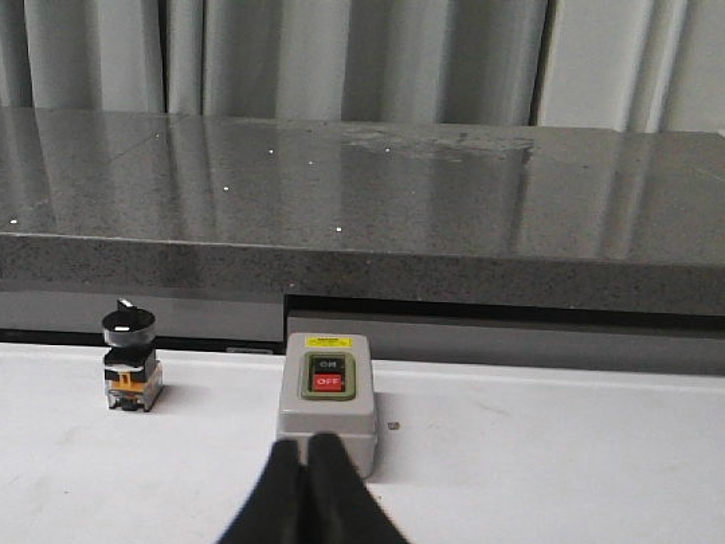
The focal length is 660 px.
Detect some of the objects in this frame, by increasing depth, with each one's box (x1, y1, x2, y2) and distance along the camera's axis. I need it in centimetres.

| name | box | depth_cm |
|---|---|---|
| gray control box | [277, 333, 377, 478] | 41.2 |
| small black orange device | [102, 298, 162, 412] | 44.4 |

